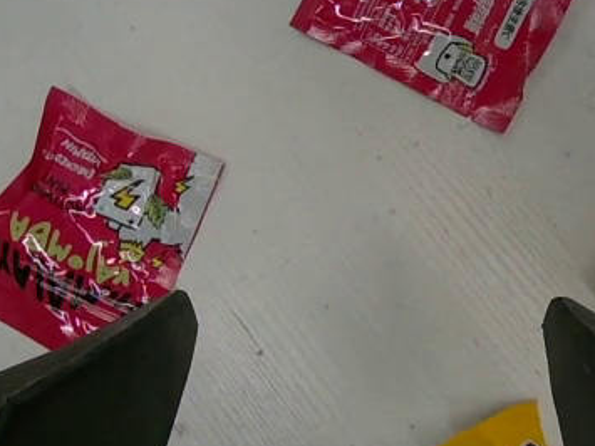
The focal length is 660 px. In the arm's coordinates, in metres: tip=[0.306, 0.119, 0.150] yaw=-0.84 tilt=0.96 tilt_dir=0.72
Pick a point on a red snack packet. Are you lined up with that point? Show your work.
Red snack packet: at (87, 237)
Going straight down, the gripper lands at: (380, 301)
Gap right in the picture ≈ -0.124 m
Gap up in the picture ≈ 0.027 m
Picture right, in the arm's axes = (cos(yaw), sin(yaw)) = (cos(-0.84), sin(-0.84)) = (0.667, -0.745)
Picture up, in the arm's axes = (-sin(yaw), cos(yaw)) = (0.745, 0.667)
Move = gap right × picture right + gap up × picture up = -0.124 × (0.667, -0.745) + 0.027 × (0.745, 0.667) = (-0.063, 0.110) m
New position = tip + move = (0.306, 0.119) + (-0.063, 0.110) = (0.243, 0.229) m
Length of the move = √((-0.063)² + 0.110²) = 0.127 m
Lined up (within 0.02 m)? 0.127 ≥ 0.02, so no
